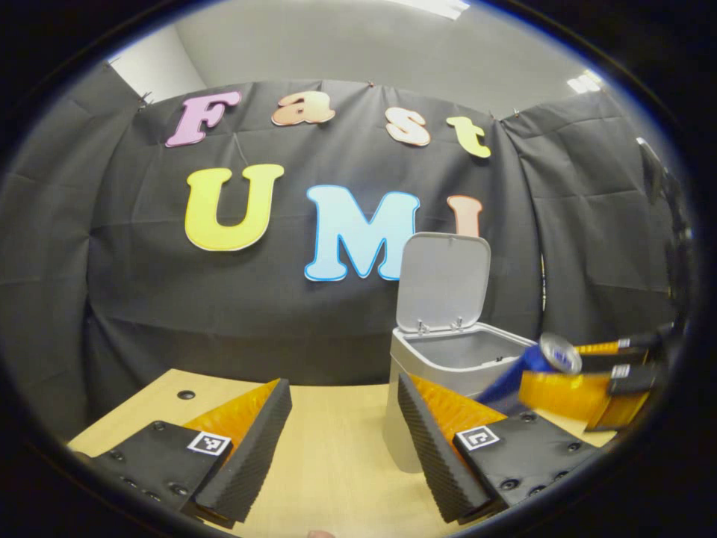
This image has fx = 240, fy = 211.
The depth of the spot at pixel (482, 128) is 104 cm.
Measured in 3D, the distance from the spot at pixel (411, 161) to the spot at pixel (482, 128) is 70 cm.
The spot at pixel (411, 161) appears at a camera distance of 89 cm.
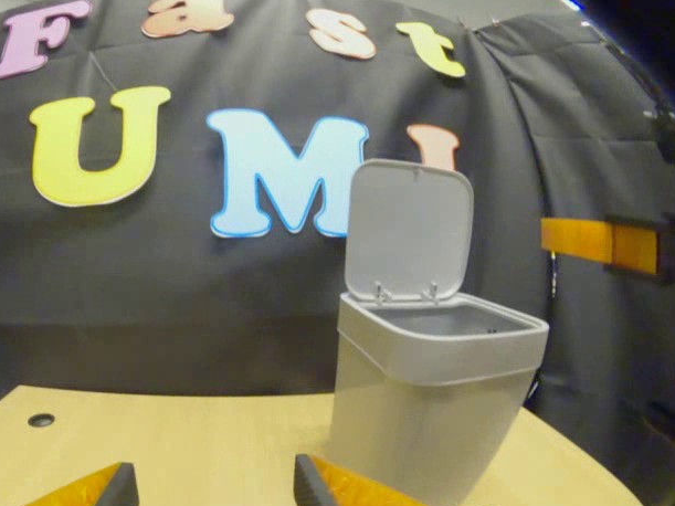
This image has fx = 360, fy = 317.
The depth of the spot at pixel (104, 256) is 66 cm.
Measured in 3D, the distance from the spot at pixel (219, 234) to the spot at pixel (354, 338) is 47 cm.
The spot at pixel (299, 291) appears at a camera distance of 81 cm.
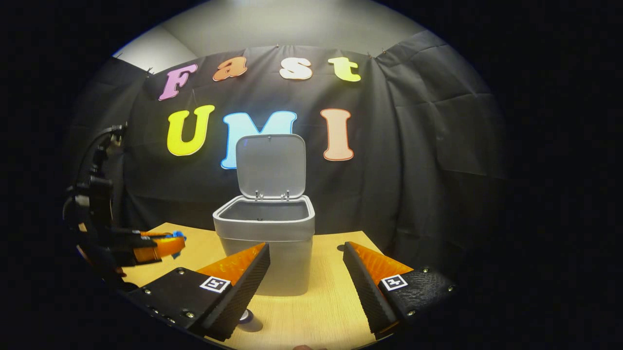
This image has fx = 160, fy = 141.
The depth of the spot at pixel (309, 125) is 72 cm.
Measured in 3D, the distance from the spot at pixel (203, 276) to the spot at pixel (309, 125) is 76 cm.
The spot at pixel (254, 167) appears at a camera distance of 43 cm.
